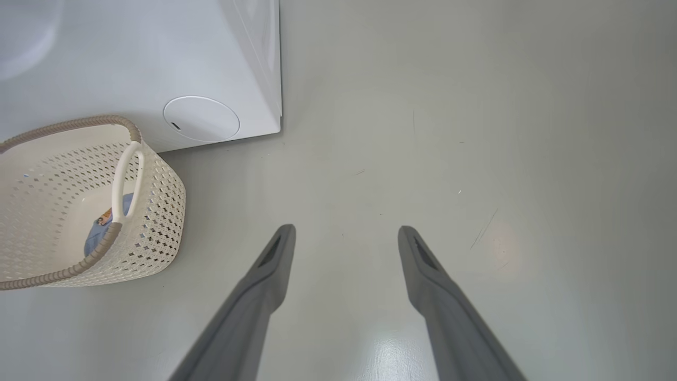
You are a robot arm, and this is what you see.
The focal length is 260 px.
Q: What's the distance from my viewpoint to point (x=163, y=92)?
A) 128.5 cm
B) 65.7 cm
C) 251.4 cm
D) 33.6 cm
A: D)
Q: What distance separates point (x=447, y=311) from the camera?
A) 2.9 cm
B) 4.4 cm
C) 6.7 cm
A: C)
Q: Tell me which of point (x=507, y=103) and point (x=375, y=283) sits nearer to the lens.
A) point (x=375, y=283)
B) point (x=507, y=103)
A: A)
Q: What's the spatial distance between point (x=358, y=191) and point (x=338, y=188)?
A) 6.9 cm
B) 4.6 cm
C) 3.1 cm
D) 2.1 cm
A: C)
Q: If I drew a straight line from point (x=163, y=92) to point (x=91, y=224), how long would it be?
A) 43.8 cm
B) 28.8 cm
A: B)
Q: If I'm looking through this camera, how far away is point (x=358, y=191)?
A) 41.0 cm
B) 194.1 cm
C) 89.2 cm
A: A)
